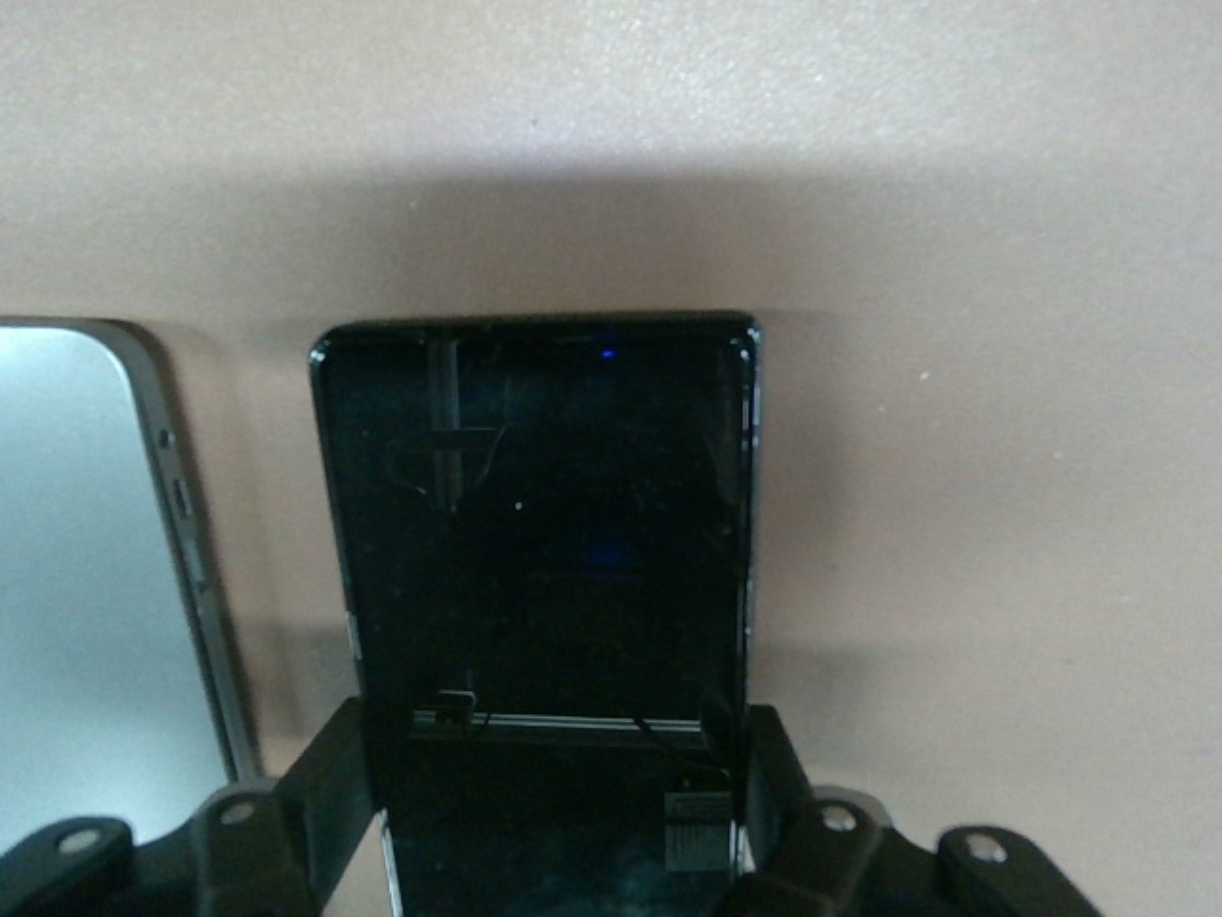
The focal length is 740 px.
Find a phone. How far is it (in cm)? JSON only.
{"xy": [541, 478], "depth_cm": 11.7}
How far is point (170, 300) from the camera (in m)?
0.133
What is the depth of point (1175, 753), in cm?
15.1
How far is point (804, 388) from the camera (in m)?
0.130
